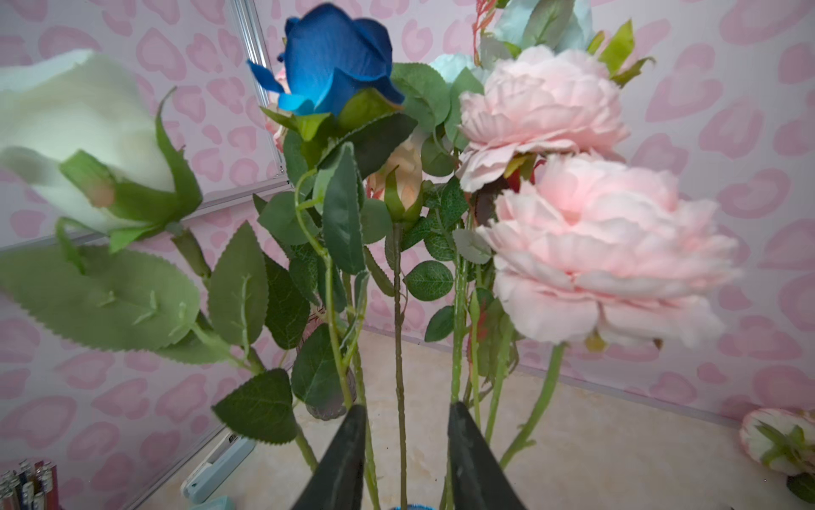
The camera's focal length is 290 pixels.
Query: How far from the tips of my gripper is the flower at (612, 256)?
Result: 3.1 inches
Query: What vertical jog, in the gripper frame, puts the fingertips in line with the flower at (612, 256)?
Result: up by 2.1 inches
